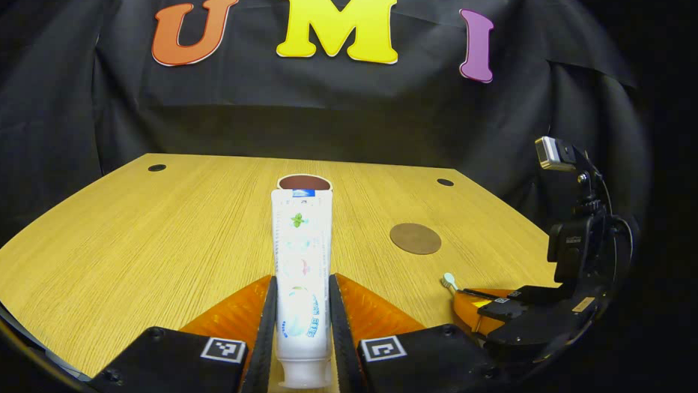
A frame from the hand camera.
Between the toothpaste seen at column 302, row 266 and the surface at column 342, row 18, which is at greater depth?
The surface at column 342, row 18.
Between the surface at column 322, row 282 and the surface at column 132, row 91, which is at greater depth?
The surface at column 132, row 91.
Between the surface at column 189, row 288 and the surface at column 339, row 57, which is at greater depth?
The surface at column 339, row 57.
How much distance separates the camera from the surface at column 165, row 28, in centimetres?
About 37.5 cm.
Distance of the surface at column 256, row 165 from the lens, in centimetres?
About 58.0 cm.
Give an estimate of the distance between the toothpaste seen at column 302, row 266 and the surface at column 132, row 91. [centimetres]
About 79.9 cm.
